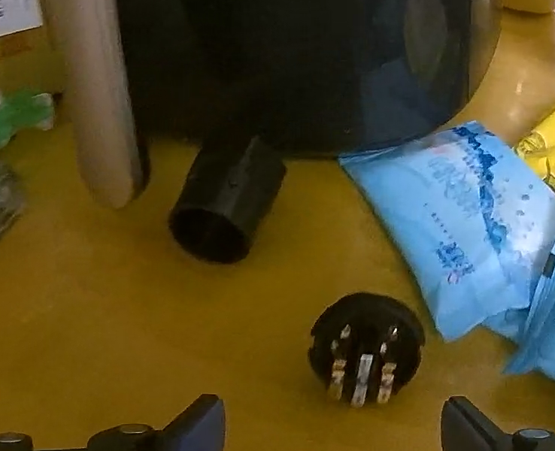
The depth of the short black tube at [226, 210] is 23 centimeters.
In this image, the depth of the spot at [161, 422] is roughly 20 centimeters.
The direct distance between the tan cardboard tube at [101, 62] and the short black tube at [226, 210] works out to 8 centimeters.
The range from the camera to the spot at [244, 136] is 26 centimeters.
The camera sees the tan cardboard tube at [101, 62] at a depth of 21 centimeters.
